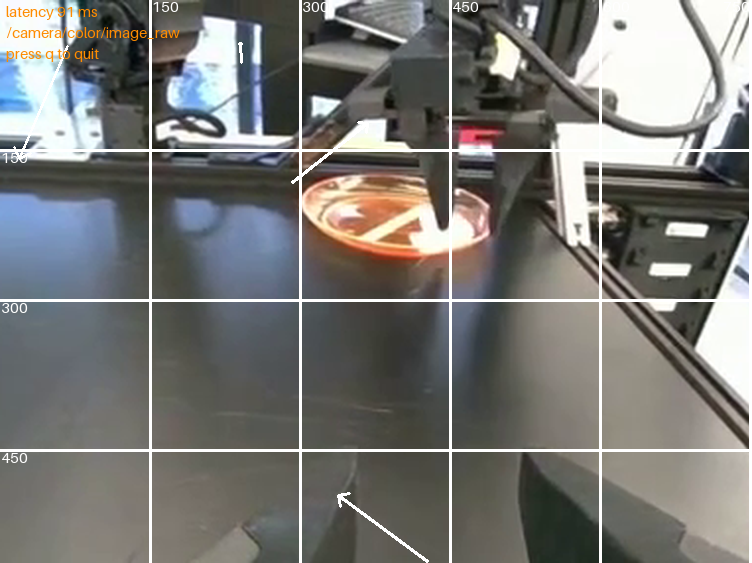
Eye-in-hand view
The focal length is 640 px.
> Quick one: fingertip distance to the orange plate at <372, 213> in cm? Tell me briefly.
Close to 43.7cm.
